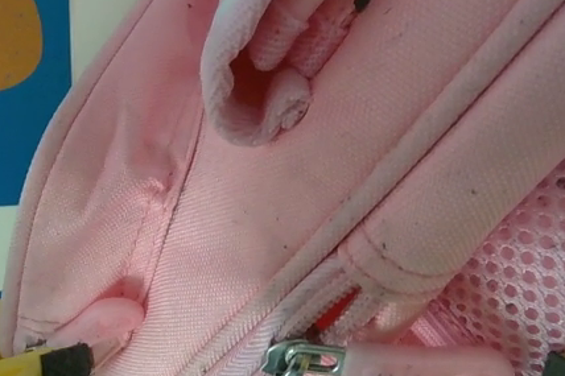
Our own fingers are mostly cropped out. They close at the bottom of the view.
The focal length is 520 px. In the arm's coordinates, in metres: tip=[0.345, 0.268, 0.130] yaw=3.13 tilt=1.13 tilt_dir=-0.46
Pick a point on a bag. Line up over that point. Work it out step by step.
Bag: pixel (301, 149)
Going straight down, the gripper lands at: (335, 369)
Gap right in the picture: about 0.001 m
Gap up in the picture: about 0.040 m
Picture right, in the arm's axes = (cos(yaw), sin(yaw)) = (cos(3.13), sin(3.13)) = (-1.000, 0.012)
Picture up, in the arm's axes = (-sin(yaw), cos(yaw)) = (-0.012, -1.000)
Move = gap right * picture right + gap up * picture up = 0.001 * (-1.000, 0.012) + 0.040 * (-0.012, -1.000) = (-0.001, -0.040) m
New position = tip + move = (0.345, 0.268) + (-0.001, -0.040) = (0.344, 0.228) m
Length of the move = sqrt((-0.001)^2 + (-0.040)^2) = 0.040 m
Lined up already (within 0.02 m)? 0.040 >= 0.02, so no
